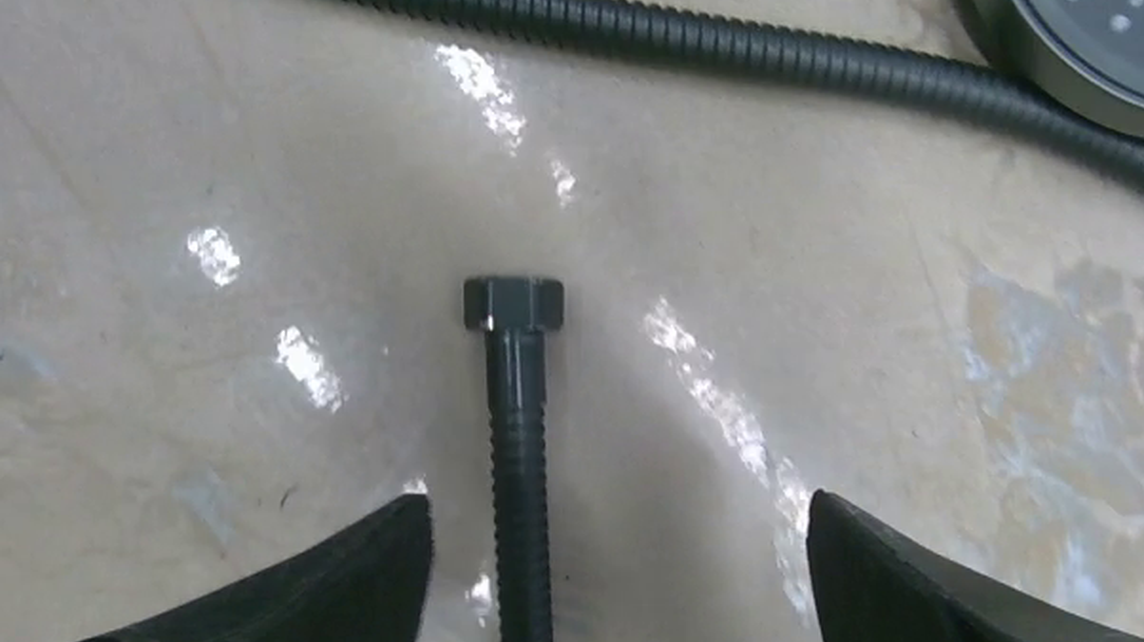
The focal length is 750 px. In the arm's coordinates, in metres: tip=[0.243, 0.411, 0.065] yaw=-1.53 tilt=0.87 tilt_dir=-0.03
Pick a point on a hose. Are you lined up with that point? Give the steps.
Hose: at (514, 8)
Going straight down, the gripper lands at: (603, 485)
Gap right in the picture ≈ -0.022 m
Gap up in the picture ≈ 0.116 m
Picture right, in the arm's axes = (cos(yaw), sin(yaw)) = (cos(-1.53), sin(-1.53)) = (0.041, -0.999)
Picture up, in the arm's axes = (-sin(yaw), cos(yaw)) = (0.999, 0.041)
Move = gap right * picture right + gap up * picture up = -0.022 * (0.041, -0.999) + 0.116 * (0.999, 0.041) = (0.115, 0.027) m
New position = tip + move = (0.243, 0.411) + (0.115, 0.027) = (0.358, 0.438) m
Distance to move = sqrt(0.115^2 + 0.027^2) = 0.118 m
Lined up (within 0.02 m)? 0.118 >= 0.02, so no
